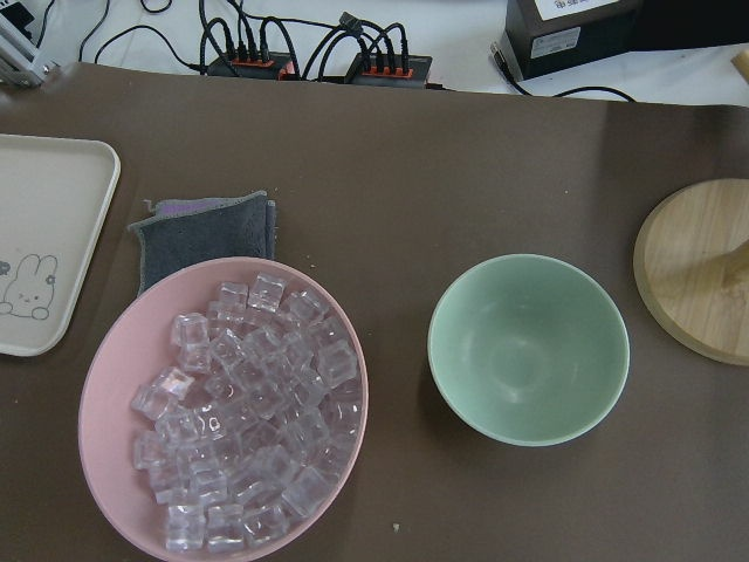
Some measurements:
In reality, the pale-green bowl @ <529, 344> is 0.133m wide.
